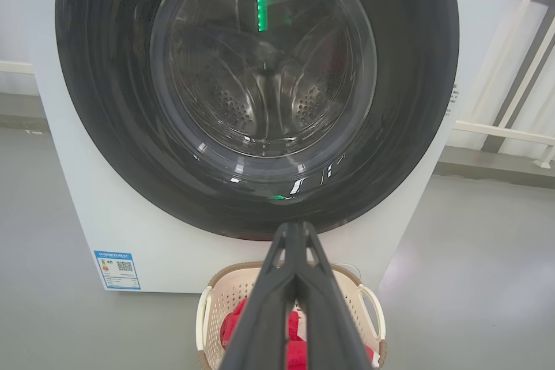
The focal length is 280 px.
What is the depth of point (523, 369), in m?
0.559
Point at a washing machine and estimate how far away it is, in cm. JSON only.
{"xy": [227, 142], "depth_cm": 45.2}
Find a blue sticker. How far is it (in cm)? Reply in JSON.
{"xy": [117, 267], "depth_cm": 52.7}
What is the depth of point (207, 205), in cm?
43.2
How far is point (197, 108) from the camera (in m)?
0.418
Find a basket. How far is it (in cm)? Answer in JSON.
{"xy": [233, 282], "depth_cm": 51.7}
